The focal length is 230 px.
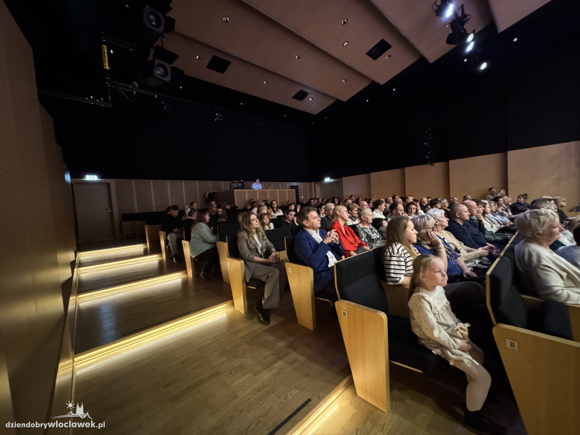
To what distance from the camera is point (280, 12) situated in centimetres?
530

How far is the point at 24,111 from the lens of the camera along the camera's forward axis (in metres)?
1.66

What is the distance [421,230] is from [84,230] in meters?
9.74

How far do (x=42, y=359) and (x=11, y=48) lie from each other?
6.32ft

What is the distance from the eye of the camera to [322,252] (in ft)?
8.02

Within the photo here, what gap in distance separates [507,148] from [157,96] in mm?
11764

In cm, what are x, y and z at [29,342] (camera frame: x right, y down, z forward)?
(-144, 69, 129)

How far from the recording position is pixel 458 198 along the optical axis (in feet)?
30.3

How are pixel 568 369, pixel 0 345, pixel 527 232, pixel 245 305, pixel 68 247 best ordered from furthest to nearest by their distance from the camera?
pixel 68 247, pixel 245 305, pixel 527 232, pixel 568 369, pixel 0 345

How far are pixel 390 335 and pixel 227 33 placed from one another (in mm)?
7022

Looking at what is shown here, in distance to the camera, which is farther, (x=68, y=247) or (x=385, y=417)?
(x=68, y=247)

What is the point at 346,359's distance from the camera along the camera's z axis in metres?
1.96

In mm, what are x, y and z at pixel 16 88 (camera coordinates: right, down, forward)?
(-1797, -851, 1535)

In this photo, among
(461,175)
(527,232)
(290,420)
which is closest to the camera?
(290,420)

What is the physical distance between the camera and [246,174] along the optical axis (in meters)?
11.3

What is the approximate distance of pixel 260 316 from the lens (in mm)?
2643

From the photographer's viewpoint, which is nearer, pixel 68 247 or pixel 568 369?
pixel 568 369

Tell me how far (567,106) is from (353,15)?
23.3 ft

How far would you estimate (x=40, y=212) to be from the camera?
182 cm

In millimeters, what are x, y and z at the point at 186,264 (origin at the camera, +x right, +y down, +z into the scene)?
(-1852, 837, 4184)

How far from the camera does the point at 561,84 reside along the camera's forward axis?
7.01 meters

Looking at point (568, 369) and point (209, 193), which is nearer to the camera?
point (568, 369)

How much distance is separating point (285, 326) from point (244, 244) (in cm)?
108
